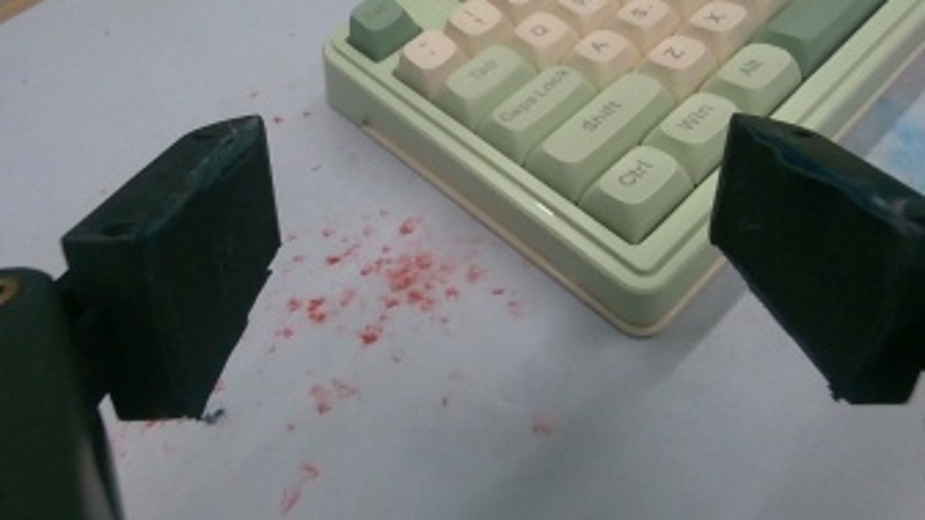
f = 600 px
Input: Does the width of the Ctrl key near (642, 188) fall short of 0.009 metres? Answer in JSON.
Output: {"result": false}
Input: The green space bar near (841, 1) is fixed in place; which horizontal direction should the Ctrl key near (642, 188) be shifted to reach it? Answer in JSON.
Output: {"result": "right"}
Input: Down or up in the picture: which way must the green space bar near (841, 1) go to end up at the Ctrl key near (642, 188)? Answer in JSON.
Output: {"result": "down"}
